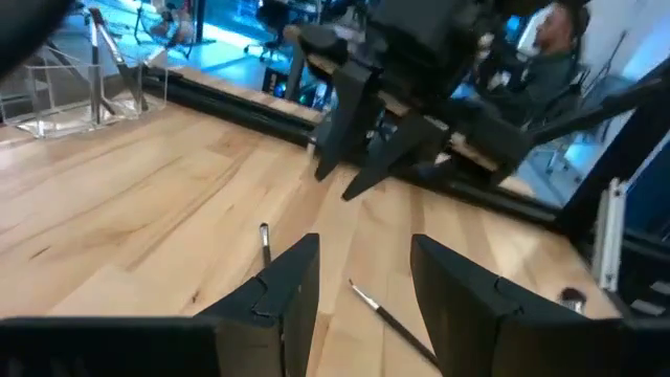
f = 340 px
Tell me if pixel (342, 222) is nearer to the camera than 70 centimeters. yep
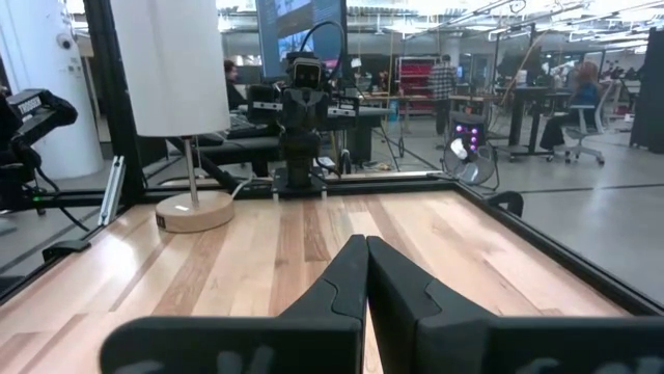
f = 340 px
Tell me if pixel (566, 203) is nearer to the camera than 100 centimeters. nope
